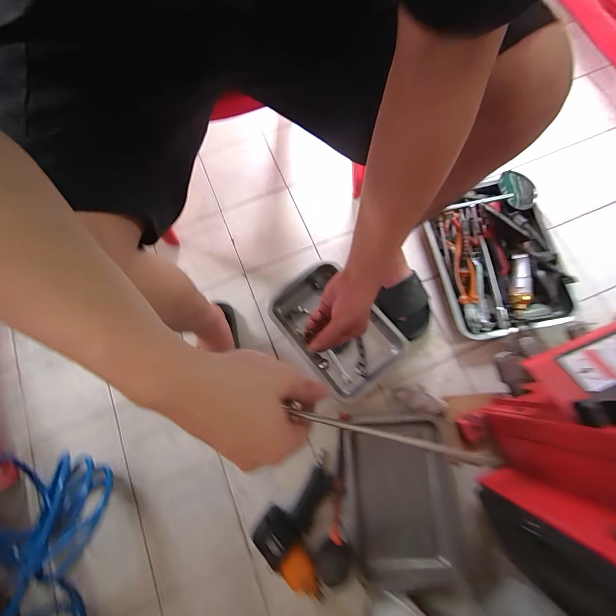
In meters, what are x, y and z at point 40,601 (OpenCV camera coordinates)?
(-0.548, 0.602, 0.610)

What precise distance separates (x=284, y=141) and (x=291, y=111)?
21.46 inches

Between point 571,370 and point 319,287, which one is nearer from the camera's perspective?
point 571,370

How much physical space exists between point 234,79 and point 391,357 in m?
0.60

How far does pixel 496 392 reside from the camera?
2.245ft

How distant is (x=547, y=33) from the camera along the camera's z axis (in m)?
0.27

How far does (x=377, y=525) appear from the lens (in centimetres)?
67.3

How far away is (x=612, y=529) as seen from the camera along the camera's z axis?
35.9 cm

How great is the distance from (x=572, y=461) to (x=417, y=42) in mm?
591

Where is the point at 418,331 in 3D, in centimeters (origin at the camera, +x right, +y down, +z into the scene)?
(26.6, 5.6, 71.5)

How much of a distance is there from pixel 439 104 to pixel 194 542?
0.84 metres

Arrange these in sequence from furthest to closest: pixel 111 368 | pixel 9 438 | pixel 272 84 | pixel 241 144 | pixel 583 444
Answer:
pixel 241 144
pixel 9 438
pixel 583 444
pixel 272 84
pixel 111 368

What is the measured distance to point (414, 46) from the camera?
0.24 metres

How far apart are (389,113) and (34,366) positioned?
37.60 inches

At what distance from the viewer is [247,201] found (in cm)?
85.0

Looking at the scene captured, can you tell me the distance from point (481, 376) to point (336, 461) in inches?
15.60

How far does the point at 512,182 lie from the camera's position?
805 millimetres

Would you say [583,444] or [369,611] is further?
[369,611]

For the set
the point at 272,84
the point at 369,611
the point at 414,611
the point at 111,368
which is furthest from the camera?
the point at 369,611

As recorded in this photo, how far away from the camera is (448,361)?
0.73m

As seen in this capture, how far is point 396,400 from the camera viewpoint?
0.69 m

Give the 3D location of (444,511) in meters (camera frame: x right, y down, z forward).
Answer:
(0.285, 0.426, 0.623)

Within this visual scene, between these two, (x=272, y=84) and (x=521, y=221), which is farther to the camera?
(x=521, y=221)
